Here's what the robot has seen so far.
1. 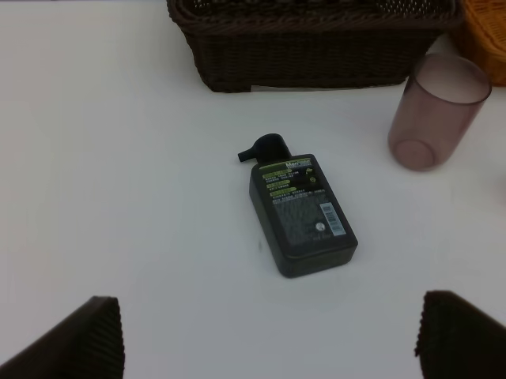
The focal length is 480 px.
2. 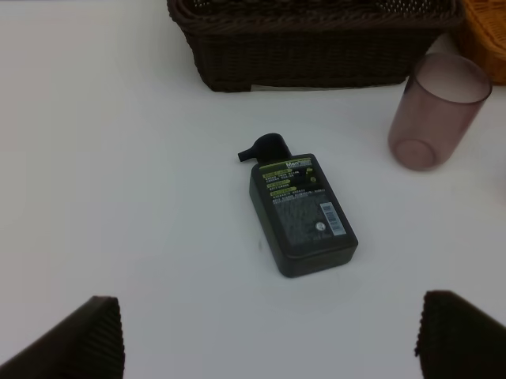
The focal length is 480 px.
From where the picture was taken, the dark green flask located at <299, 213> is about 39.5 cm away.
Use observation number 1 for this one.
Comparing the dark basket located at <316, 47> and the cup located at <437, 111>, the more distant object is the dark basket.
